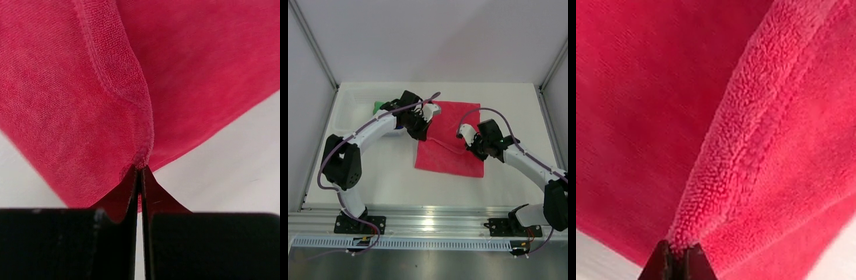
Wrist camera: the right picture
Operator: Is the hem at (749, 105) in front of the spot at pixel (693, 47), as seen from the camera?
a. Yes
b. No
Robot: a
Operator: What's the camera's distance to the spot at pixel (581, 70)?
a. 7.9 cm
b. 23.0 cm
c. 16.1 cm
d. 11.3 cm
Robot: b
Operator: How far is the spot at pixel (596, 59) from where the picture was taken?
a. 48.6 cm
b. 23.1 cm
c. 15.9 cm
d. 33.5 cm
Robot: b
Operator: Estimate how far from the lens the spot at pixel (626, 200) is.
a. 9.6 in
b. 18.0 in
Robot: a
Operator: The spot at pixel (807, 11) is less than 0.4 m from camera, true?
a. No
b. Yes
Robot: b
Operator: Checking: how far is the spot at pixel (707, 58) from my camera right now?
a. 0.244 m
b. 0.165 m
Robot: a
